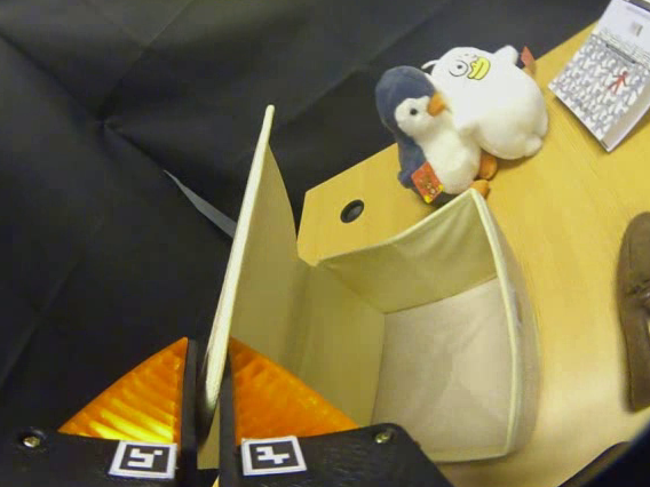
The white duck at 499,100 is at a depth of 42.7 cm.
From the camera's viewpoint, the farther of the grey-and-white penguin at 421,140 and pixel 475,28 is pixel 475,28.
From the viewpoint of this photo, pixel 158,146 is 74.2 cm away.
Comparing pixel 272,428 and pixel 175,88, the more distant object is pixel 175,88.
The estimated depth of pixel 177,172 from the camera is 80.3 cm.
The distance of pixel 177,172 from the white duck at 499,100 is about 70.8 cm.
Straight-line distance, pixel 98,409 to the grey-and-white penguin at 421,140: 47.3 cm.
The camera's distance to pixel 465,142 comes out to 45.4 cm.
